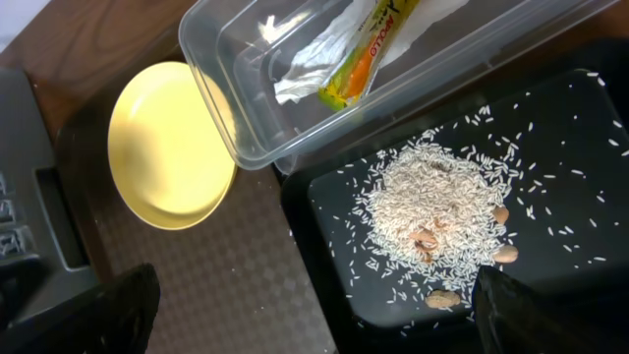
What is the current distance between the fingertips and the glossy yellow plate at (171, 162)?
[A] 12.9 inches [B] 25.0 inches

A

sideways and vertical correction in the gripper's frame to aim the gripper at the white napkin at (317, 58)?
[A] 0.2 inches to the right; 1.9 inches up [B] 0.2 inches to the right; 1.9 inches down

A

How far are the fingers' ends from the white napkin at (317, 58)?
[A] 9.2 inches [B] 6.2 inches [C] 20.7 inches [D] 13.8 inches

A

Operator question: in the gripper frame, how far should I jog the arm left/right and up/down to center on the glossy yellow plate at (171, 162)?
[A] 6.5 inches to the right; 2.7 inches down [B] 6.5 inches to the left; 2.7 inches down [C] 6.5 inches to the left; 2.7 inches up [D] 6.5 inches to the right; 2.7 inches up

B

